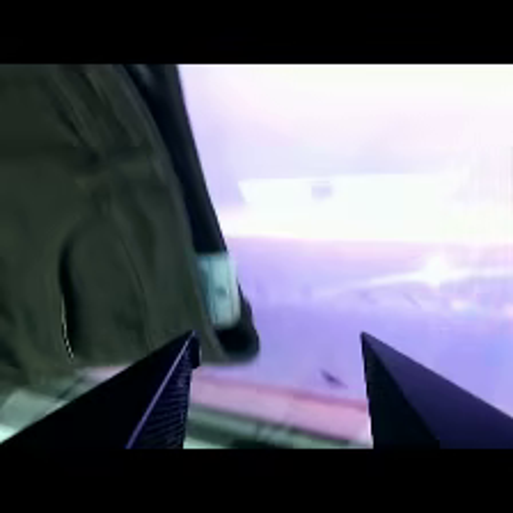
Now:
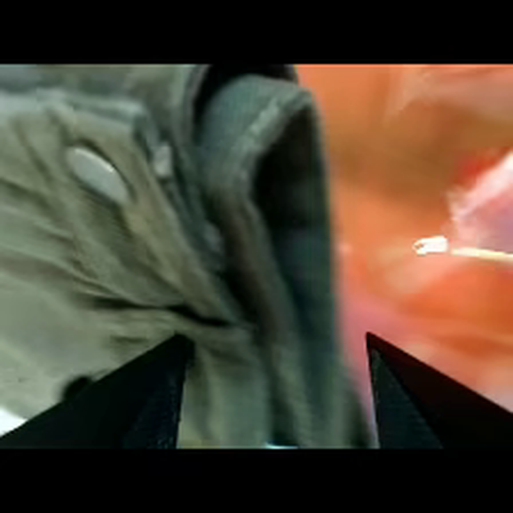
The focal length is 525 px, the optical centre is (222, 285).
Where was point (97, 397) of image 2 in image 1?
on the gripper
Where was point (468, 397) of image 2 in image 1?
on the gripper
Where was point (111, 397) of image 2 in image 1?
on the gripper
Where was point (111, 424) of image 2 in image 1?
on the gripper
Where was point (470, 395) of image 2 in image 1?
on the gripper
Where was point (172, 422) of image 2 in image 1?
on the gripper
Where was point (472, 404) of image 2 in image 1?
on the gripper
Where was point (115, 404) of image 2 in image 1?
on the gripper
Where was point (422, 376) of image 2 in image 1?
on the gripper
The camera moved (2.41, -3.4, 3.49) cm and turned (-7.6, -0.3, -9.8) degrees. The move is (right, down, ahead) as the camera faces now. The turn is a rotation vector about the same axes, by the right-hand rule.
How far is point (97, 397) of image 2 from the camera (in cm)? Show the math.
In image 1: it moves with the camera, so can't triangulate
Depth by eye ≈ 11.8 cm
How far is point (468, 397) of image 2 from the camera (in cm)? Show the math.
In image 1: it moves with the camera, so can't triangulate
Depth by eye ≈ 11.9 cm
